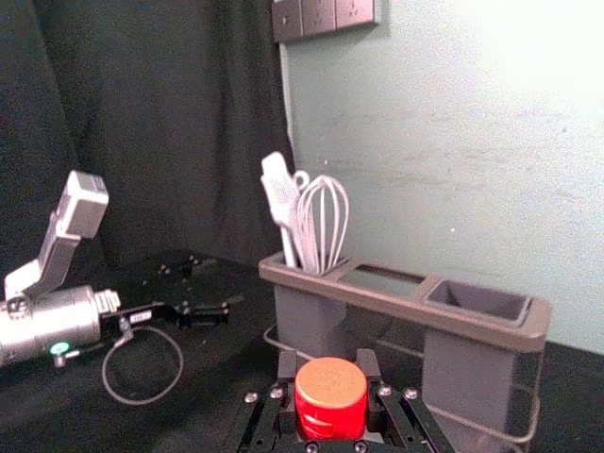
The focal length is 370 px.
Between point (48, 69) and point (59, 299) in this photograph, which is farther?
point (48, 69)

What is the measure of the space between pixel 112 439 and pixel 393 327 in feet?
1.214

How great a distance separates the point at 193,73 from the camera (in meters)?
0.838

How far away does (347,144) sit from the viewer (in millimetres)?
907

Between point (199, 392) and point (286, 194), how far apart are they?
25.6cm

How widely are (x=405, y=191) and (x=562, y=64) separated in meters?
0.363

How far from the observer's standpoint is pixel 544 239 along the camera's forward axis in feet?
2.356

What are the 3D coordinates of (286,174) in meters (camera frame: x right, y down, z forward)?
(-0.014, -0.051, 0.354)

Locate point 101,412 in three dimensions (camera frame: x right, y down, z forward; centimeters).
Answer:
(-21.9, 20.3, 40.3)

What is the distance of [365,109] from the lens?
0.857 metres

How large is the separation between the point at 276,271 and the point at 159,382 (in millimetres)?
233

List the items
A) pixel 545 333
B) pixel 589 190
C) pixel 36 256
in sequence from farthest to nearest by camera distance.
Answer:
pixel 36 256
pixel 589 190
pixel 545 333

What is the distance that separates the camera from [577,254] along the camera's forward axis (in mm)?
693

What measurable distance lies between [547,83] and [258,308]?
0.637m

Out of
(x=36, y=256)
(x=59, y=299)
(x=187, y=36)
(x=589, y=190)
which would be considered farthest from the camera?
(x=187, y=36)

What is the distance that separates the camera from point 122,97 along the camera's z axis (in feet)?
2.510

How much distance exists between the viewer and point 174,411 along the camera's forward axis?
0.396 meters

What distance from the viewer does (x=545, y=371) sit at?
422mm

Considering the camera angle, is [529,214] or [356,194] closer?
[529,214]

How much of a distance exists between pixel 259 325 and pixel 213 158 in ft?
1.635

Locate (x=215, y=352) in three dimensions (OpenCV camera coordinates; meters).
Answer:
(-0.114, 0.168, 0.496)

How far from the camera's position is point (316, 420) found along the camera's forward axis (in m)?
0.125

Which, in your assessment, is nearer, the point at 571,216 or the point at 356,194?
the point at 571,216
